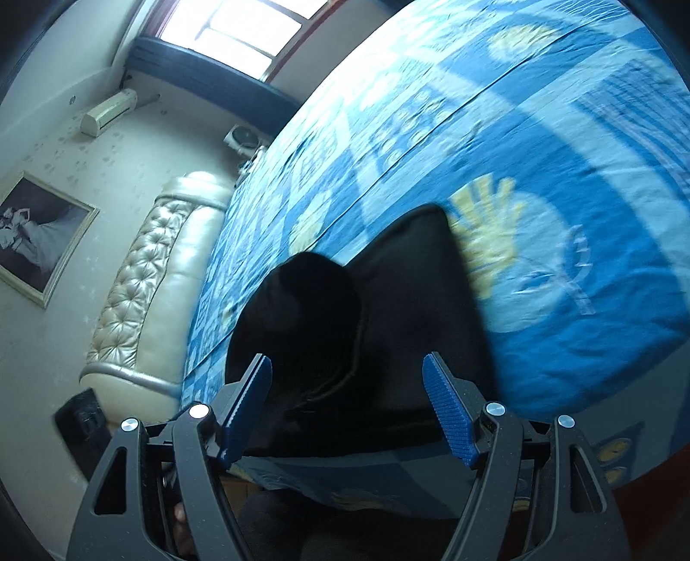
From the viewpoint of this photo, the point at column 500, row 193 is 174mm away.
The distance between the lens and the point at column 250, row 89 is 2117mm.
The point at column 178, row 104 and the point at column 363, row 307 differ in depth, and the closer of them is the point at column 363, row 307.
